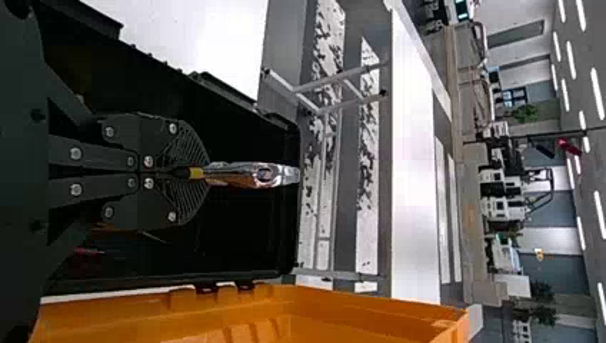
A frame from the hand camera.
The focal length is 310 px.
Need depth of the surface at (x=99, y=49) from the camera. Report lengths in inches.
Roughly 8.8 inches.
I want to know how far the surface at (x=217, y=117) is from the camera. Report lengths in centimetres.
33.8 centimetres, roughly.
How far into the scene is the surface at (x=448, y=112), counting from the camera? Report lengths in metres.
Its depth is about 5.886 metres.
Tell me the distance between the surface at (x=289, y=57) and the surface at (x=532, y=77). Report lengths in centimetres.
My estimate is 901.4 centimetres.
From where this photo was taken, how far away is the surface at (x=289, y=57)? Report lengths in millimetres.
The camera is 1887 millimetres from the surface at (x=289, y=57).
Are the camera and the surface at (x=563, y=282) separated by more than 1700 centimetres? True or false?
False
